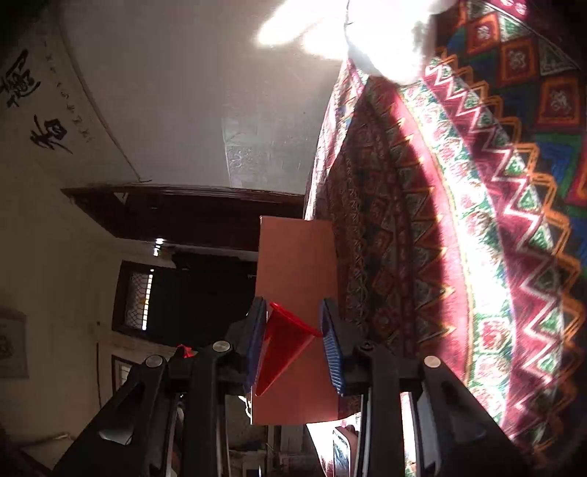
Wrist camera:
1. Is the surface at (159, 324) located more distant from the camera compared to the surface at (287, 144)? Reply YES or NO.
YES
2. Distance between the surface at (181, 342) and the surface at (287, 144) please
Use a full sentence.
The direct distance between the surface at (181, 342) and the surface at (287, 144) works out to 2.366 metres.
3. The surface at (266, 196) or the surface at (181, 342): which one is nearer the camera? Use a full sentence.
Comparing the surface at (266, 196) and the surface at (181, 342), the smaller distance from the camera belongs to the surface at (266, 196).
